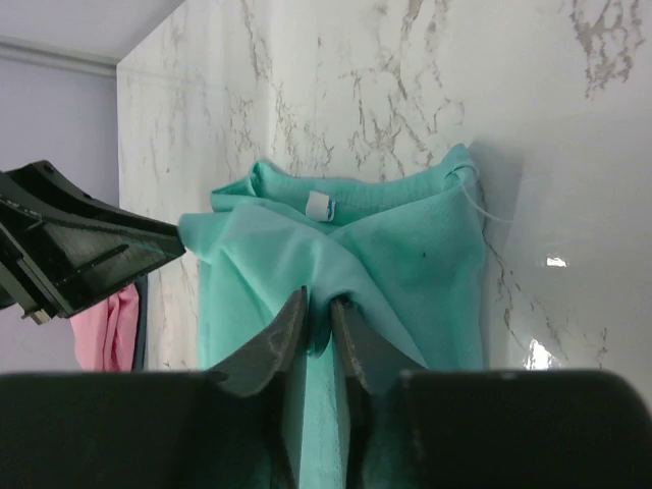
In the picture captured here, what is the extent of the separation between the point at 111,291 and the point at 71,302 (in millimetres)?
24

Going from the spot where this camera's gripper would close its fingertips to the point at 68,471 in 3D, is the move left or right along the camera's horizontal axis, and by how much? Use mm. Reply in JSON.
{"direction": "left", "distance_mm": 17}

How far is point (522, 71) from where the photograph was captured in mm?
141

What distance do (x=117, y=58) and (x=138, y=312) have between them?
418 mm

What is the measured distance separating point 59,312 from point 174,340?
0.240 meters

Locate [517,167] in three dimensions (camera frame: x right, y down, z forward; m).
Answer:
(0.070, -0.028, 0.145)

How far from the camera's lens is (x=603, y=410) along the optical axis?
0.031 meters

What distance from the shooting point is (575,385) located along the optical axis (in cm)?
3.3

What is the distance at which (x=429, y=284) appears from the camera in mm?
160

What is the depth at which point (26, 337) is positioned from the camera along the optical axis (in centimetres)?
70.7

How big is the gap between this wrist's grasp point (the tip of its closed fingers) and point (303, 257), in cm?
2.4

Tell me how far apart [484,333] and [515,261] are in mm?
32

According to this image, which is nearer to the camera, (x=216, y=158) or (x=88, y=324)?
(x=216, y=158)

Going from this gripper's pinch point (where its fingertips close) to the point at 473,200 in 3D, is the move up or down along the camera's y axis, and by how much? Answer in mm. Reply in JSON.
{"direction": "up", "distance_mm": 38}

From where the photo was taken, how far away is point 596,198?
12.5 cm

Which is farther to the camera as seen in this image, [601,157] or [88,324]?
[88,324]

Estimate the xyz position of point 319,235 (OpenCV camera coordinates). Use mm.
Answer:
(-2, -4, 174)

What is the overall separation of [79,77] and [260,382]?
2.637 feet

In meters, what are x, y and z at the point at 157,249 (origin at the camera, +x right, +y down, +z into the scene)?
(-0.113, 0.002, 0.268)

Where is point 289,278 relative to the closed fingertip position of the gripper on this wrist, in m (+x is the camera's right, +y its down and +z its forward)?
(-0.012, -0.007, 0.015)

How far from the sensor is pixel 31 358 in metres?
0.718

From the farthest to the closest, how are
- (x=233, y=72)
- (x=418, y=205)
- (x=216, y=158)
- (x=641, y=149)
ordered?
(x=216, y=158), (x=233, y=72), (x=418, y=205), (x=641, y=149)

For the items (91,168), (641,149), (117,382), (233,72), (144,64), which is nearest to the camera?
(117,382)

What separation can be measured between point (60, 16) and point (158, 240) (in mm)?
415

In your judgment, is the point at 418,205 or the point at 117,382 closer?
the point at 117,382

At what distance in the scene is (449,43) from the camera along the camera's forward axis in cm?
16.4

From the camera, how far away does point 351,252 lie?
17.2 cm
